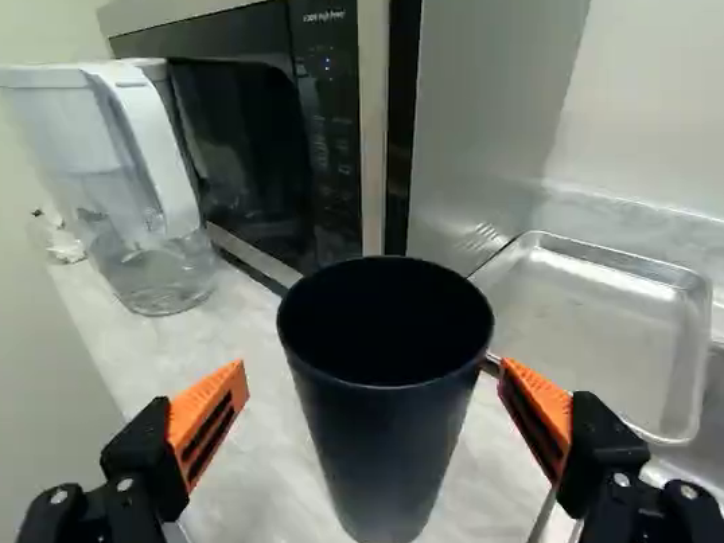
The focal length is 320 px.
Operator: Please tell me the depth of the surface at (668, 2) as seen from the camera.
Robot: 37.8 centimeters.
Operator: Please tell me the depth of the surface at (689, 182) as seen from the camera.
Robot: 42.1 centimeters.
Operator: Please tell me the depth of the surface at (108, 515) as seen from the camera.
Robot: 9.2 centimeters.
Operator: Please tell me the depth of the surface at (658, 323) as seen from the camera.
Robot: 36.0 centimeters.
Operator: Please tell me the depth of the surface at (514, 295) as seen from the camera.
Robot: 42.0 centimeters.
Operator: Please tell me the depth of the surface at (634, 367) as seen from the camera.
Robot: 30.4 centimeters.
